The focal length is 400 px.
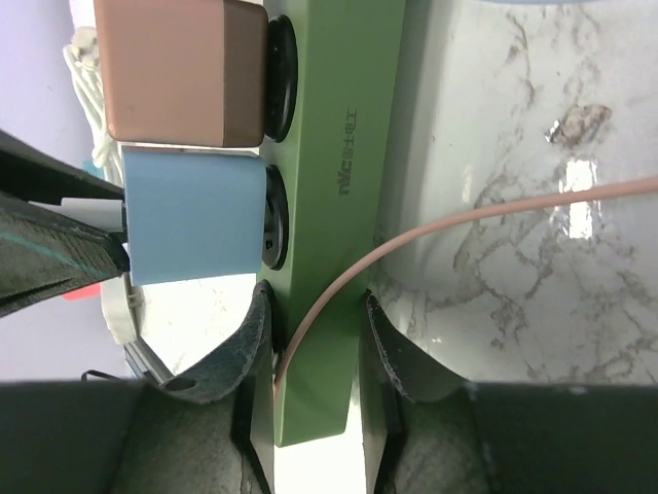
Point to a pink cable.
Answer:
(494,211)

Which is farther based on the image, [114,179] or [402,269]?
[114,179]

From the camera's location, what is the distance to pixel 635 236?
3.46 inches

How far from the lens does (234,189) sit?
12.4 cm

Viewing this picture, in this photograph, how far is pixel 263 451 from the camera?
82 millimetres

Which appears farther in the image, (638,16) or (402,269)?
(402,269)

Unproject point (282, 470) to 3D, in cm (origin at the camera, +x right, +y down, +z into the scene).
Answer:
(-3.0, 14.8, 26.6)

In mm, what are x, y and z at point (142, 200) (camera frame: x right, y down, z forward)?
(-53, -14, 114)

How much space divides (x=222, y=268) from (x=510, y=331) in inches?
3.58

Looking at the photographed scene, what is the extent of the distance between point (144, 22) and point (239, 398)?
0.092 metres

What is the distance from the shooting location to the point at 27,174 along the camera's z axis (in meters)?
0.134

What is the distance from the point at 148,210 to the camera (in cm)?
11.5

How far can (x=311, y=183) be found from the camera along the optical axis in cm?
11.5

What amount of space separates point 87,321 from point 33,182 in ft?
2.358

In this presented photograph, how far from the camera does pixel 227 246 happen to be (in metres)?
0.130

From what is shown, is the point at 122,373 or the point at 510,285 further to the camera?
the point at 122,373

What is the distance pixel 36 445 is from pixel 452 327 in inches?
4.76

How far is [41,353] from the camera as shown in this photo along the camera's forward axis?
2.323ft
